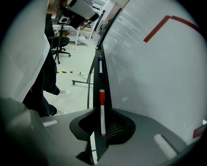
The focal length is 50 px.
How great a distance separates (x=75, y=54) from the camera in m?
1.176

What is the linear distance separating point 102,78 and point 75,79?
93.4 centimetres

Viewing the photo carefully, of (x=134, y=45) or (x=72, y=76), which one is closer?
(x=134, y=45)

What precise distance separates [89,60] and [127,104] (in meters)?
1.447

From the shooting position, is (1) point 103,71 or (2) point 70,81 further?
(2) point 70,81

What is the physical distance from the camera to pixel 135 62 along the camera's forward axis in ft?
0.245

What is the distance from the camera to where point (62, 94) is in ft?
2.033

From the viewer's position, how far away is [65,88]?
751 mm

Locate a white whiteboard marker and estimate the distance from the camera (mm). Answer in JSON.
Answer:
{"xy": [102, 116], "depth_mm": 102}

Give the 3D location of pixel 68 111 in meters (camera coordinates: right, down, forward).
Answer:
(-0.580, 0.472, 0.623)

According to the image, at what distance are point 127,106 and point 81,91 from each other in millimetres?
917

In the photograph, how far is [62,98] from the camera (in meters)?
0.666

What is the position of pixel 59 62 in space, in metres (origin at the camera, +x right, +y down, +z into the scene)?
(-1.039, -0.481, 0.872)

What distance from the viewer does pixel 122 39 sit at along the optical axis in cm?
11.4

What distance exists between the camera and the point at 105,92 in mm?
141

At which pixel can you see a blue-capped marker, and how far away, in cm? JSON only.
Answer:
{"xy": [100, 64], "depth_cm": 18.6}

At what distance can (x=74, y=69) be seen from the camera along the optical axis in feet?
3.227

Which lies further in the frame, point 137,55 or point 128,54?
point 128,54

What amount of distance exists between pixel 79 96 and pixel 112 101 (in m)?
0.848

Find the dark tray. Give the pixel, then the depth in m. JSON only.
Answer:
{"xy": [97, 81], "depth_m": 0.148}
